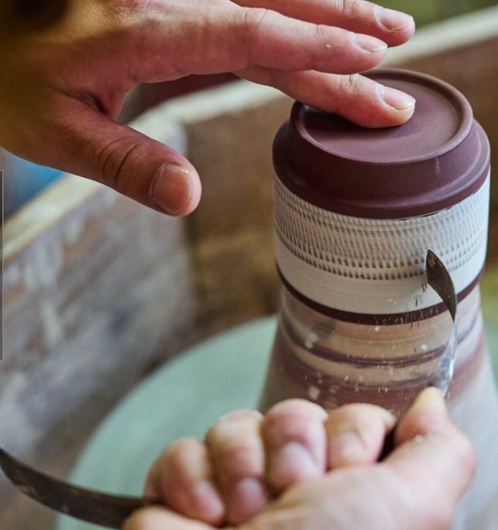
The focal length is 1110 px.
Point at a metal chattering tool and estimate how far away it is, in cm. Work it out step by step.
Location: (450, 349)
Endpoints: (383, 459), (448, 273)
Span in pixels = √((448 - 383)² + (459 - 273)²) = 197 px
Actual span ≈ 7.0 cm
Depth = focal length × actual span / span in pixels = 1110 × 7.0 / 197 = 39.4 cm
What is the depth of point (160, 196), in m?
0.395
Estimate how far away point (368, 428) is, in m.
0.337
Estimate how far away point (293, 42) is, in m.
0.379
